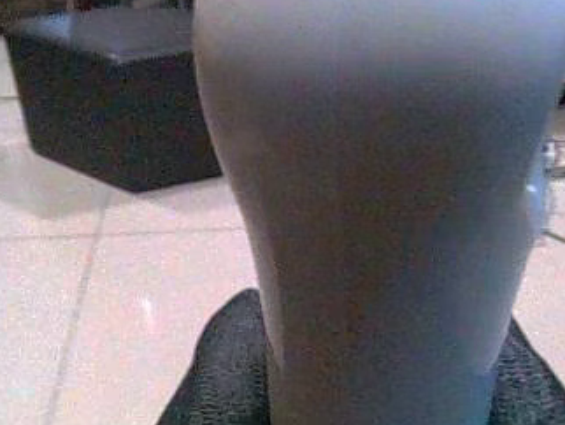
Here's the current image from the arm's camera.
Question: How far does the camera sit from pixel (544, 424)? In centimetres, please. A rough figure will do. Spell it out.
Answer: six centimetres

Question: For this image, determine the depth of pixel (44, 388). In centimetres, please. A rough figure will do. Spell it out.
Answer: ninety-nine centimetres

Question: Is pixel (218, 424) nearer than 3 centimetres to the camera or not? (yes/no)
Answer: no

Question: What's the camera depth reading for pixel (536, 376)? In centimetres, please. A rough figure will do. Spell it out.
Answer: seven centimetres

